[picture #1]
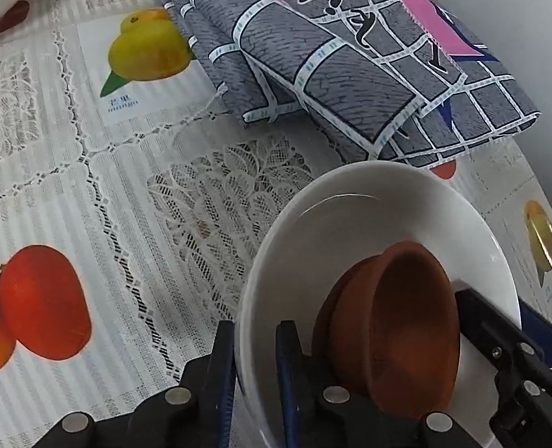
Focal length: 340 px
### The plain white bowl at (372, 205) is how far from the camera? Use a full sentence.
From where the picture was taken, the plain white bowl at (372, 205) is about 12.4 cm away.

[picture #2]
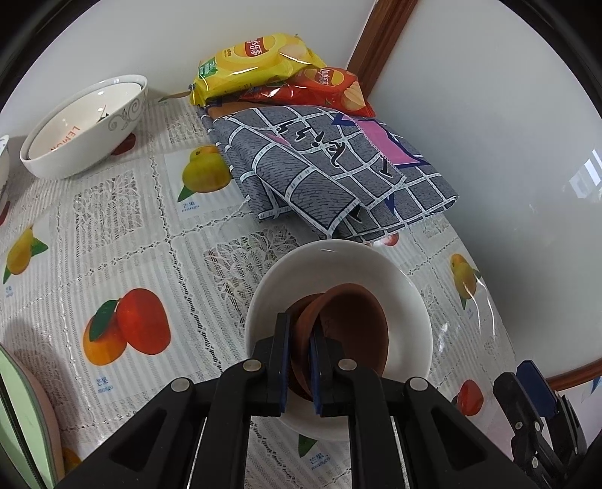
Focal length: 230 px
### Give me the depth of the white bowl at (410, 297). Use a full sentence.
In camera coordinates, the white bowl at (410, 297) has a depth of 14.8 cm.

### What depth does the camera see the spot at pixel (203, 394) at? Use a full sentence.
From where the picture was taken, the spot at pixel (203, 394) is about 6.5 cm away.

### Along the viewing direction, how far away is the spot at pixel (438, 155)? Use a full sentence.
The distance from the camera to the spot at pixel (438, 155) is 36.6 cm.

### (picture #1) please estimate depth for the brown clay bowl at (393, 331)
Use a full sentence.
The photo places the brown clay bowl at (393, 331) at a depth of 11.4 cm.

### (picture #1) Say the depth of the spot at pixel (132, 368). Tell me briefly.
The depth of the spot at pixel (132, 368) is 12.0 cm.

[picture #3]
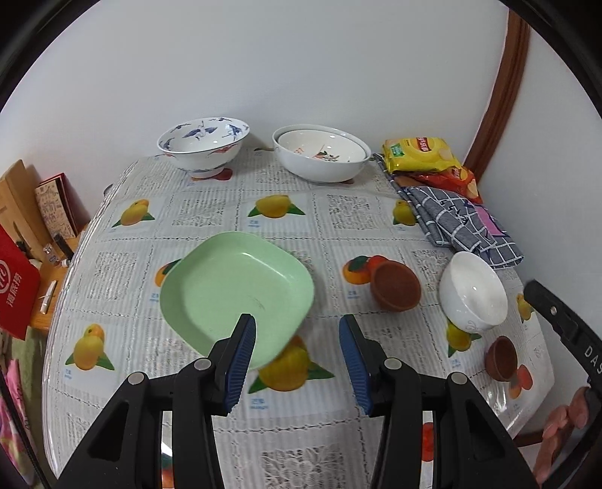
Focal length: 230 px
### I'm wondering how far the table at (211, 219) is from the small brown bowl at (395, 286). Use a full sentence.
The direct distance between the small brown bowl at (395, 286) and the table at (211, 219) works out to 28.2 cm.

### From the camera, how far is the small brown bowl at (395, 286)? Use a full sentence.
Along the camera's viewing axis, the small brown bowl at (395, 286) is 28.1 cm out.

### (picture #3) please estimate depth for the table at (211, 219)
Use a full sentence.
From the look of it, the table at (211, 219) is 33.3 cm from the camera.

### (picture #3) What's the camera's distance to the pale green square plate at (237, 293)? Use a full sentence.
The distance from the camera to the pale green square plate at (237, 293) is 24.9 cm.

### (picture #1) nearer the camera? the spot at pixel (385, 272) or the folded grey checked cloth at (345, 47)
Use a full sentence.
Comparing the spot at pixel (385, 272) with the folded grey checked cloth at (345, 47), the nearer to the camera is the spot at pixel (385, 272).

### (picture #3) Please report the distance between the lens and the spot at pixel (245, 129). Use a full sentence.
In camera coordinates, the spot at pixel (245, 129) has a depth of 38.5 cm.

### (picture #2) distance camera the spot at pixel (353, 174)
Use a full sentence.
The distance between the lens and the spot at pixel (353, 174) is 22.9 cm.

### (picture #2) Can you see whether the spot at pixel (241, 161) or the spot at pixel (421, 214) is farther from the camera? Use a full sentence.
Checking the spot at pixel (241, 161) against the spot at pixel (421, 214), the farther from the camera turns out to be the spot at pixel (421, 214).

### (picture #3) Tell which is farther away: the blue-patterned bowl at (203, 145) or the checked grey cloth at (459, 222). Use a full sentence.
For the blue-patterned bowl at (203, 145) versus the checked grey cloth at (459, 222), the deeper object is the blue-patterned bowl.

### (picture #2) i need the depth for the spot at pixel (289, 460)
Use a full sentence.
Relative to the camera, the spot at pixel (289, 460) sits at a depth of 12.4 cm.

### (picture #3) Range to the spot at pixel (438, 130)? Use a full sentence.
The spot at pixel (438, 130) is at a depth of 48.8 cm.

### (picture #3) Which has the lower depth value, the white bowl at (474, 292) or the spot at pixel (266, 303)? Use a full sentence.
From the camera's viewpoint, the closer of the white bowl at (474, 292) and the spot at pixel (266, 303) is the spot at pixel (266, 303).

